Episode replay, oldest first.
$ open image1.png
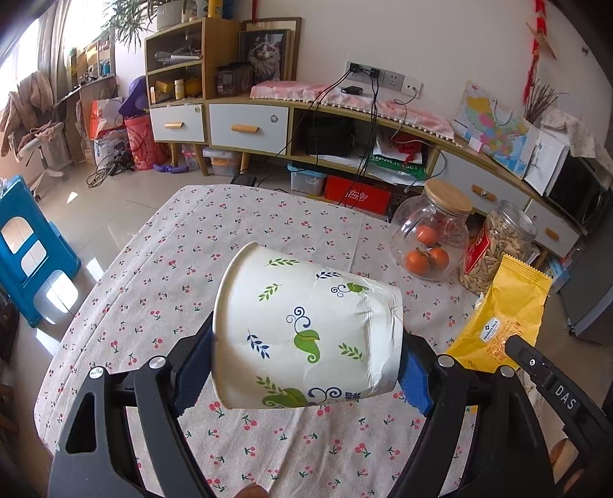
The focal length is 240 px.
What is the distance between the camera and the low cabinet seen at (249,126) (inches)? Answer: 32.5 inches
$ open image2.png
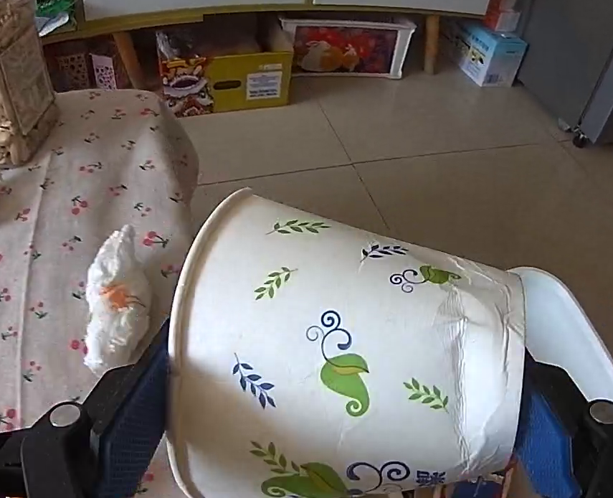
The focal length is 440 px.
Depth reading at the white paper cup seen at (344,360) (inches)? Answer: 3.5 inches
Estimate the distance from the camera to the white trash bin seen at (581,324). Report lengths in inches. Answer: 12.9 inches
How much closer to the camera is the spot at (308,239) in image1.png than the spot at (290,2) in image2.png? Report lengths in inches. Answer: 17.9 inches
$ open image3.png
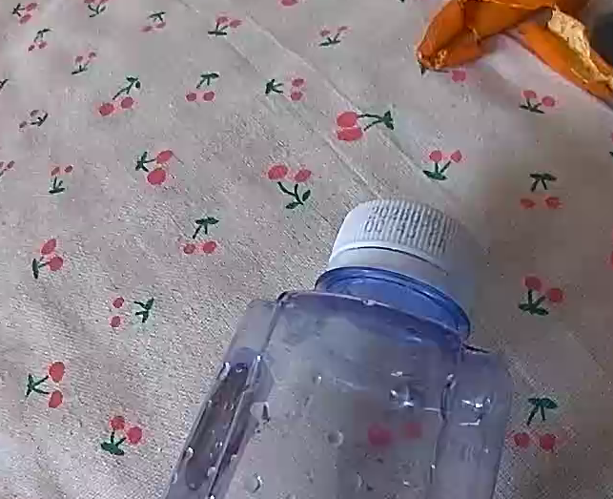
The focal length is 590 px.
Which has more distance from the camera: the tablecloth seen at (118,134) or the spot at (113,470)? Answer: The tablecloth seen at (118,134)
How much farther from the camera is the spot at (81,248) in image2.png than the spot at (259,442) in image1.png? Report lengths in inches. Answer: 3.8 inches
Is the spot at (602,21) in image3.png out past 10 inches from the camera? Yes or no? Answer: No
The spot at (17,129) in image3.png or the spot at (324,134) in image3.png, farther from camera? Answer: The spot at (17,129) in image3.png
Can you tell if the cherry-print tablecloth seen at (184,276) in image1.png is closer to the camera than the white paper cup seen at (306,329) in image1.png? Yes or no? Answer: No
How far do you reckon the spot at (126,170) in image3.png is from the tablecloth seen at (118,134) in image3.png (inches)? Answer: 0.7 inches
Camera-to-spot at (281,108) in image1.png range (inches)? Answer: 29.5 inches
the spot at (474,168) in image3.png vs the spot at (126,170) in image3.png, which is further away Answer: The spot at (126,170) in image3.png
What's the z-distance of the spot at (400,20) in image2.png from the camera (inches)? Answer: 38.1 inches
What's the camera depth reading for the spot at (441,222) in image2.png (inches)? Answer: 30.1 inches
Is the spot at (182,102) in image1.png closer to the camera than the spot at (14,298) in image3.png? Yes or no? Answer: No
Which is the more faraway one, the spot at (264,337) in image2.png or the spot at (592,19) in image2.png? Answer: The spot at (592,19) in image2.png
